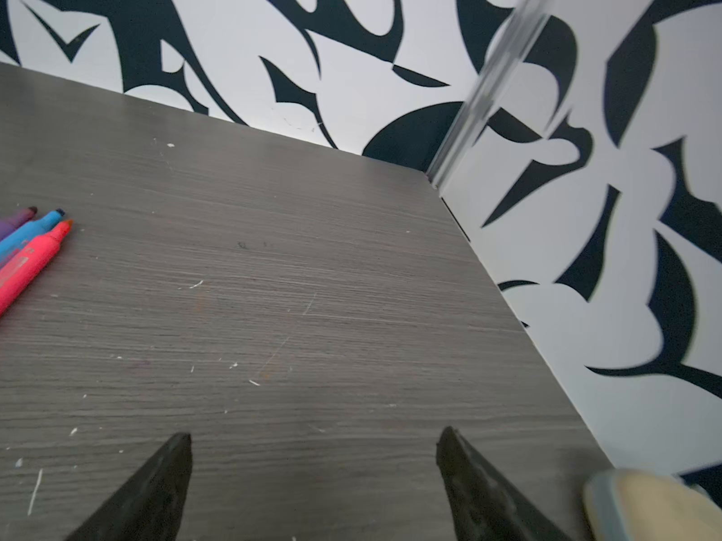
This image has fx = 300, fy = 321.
Input: Give the depth of point 351,128 relative to the camera.
[A] 1025 mm
[B] 528 mm
[C] 1990 mm
Output: B
Input: depth from camera for point 599,55
[A] 549 mm
[B] 392 mm
Output: B
Input: Identify the one closer to the camera: point 458,345 or point 650,506.
[A] point 650,506
[B] point 458,345
Output: A
Input: Point 539,264 — depth?
[A] 420 mm
[B] 651 mm
Output: A
Input: Which one is deeper in the image, point 43,518 or point 238,371?
[A] point 43,518
[B] point 238,371
Output: B
